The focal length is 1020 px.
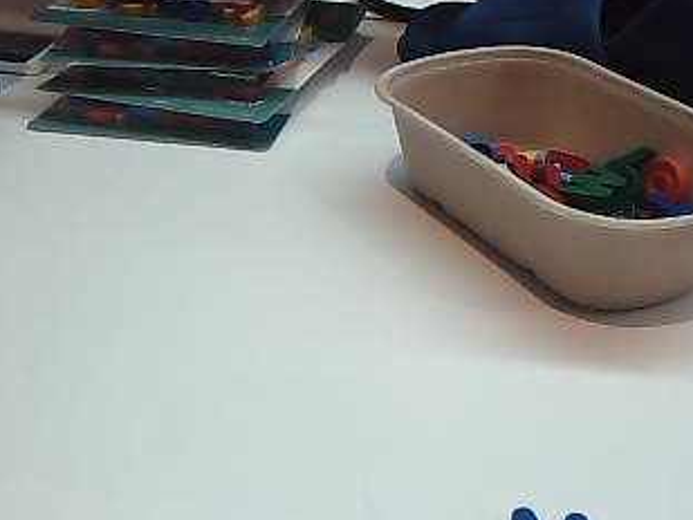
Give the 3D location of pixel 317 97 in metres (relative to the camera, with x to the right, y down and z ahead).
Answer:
(-0.016, -0.093, 0.599)

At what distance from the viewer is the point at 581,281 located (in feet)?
1.268

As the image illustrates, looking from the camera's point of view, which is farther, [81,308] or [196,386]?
[81,308]

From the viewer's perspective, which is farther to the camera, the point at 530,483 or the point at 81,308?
the point at 81,308

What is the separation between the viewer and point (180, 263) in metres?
0.433

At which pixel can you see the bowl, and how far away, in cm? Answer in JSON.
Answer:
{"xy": [581, 180], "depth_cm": 45.3}

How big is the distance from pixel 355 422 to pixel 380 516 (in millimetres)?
45

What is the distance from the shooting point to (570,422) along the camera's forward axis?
33.8cm

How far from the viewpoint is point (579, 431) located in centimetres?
33.4

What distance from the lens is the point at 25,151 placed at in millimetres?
532

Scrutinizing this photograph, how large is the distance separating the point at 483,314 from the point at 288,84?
0.227m

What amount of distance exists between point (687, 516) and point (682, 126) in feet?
0.678

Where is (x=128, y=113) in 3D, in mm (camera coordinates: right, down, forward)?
(-115, -77, 561)

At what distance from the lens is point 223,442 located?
1.088 ft

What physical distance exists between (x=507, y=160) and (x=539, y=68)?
60 mm

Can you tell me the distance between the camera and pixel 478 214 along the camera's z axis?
43.2 cm

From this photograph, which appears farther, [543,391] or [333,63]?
[333,63]

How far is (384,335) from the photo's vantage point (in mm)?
385
